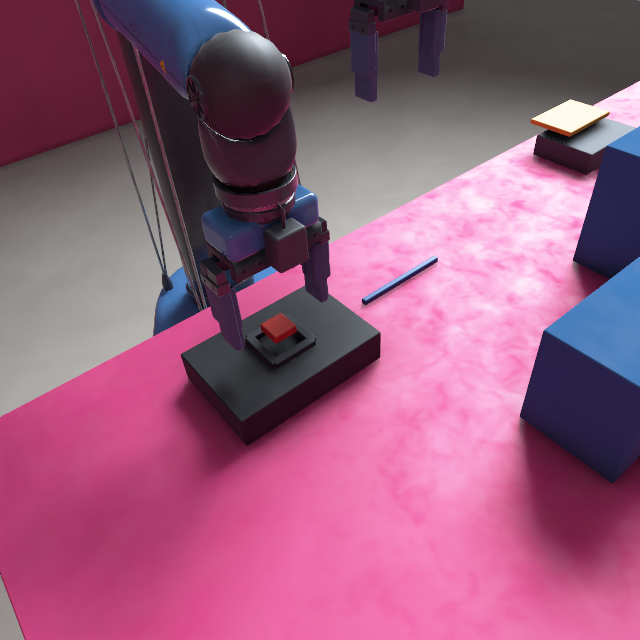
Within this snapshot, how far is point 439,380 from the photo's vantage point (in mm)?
608

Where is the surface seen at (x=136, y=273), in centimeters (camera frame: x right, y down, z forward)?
(-67.1, -17.0, 208.7)

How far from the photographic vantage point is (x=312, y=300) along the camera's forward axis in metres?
0.655

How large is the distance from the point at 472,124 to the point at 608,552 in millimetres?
2663

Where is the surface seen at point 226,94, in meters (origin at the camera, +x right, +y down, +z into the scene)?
(-0.065, -0.156, 0.394)

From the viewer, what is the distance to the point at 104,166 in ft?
8.958

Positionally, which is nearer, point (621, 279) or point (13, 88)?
point (621, 279)

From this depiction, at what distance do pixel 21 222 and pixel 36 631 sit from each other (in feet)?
7.567

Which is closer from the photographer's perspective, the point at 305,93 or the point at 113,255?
the point at 113,255

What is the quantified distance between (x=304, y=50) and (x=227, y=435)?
3.476 m

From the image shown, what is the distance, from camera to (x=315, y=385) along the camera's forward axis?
0.582 m

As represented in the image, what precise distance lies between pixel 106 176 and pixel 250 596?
8.367ft

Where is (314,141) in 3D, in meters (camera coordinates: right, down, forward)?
(-0.027, -0.871, 2.782)

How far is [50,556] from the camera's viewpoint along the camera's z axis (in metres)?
0.491

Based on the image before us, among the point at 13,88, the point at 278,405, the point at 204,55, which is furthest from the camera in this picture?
the point at 13,88

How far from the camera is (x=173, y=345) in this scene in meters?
0.673

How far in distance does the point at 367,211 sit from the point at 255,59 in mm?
1932

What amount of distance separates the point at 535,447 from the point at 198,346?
354 millimetres

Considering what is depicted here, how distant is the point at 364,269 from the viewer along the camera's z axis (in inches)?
29.76

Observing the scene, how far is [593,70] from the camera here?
3211mm

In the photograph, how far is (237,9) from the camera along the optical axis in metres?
3.147

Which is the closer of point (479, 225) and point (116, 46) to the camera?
point (479, 225)

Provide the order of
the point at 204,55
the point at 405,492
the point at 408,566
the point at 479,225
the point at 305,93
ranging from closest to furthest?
the point at 204,55 < the point at 408,566 < the point at 405,492 < the point at 479,225 < the point at 305,93
